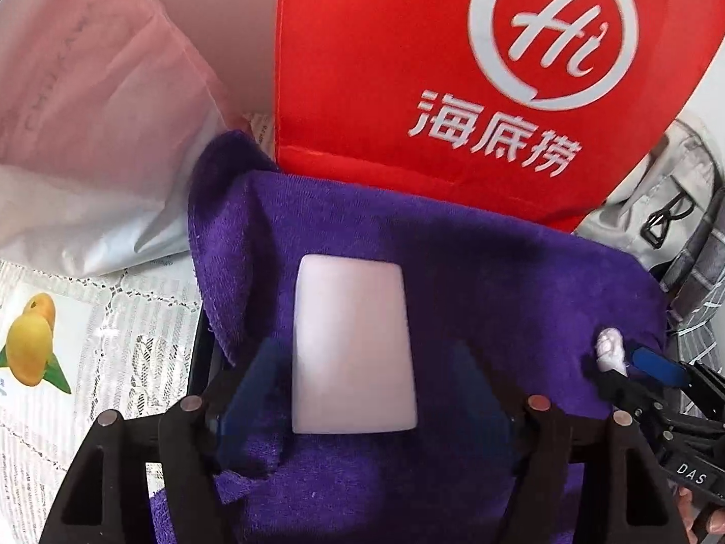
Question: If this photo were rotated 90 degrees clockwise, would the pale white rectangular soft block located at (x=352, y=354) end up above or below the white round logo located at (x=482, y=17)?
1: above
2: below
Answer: 1

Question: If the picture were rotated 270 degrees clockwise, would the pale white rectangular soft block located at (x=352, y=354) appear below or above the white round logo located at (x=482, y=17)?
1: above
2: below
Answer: 2

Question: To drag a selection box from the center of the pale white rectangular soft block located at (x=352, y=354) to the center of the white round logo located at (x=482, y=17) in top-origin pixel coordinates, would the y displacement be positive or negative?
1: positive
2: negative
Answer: 2

